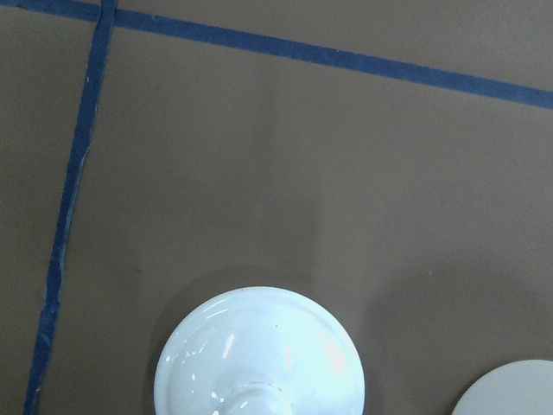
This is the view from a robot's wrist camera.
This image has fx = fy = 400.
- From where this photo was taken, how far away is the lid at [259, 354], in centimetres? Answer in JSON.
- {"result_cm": 19.7}
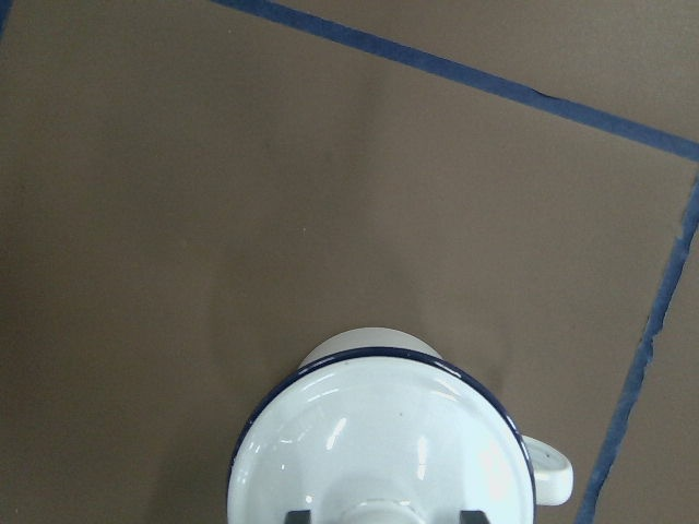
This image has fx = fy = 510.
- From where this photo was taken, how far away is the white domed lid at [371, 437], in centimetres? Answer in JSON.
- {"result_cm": 17.1}
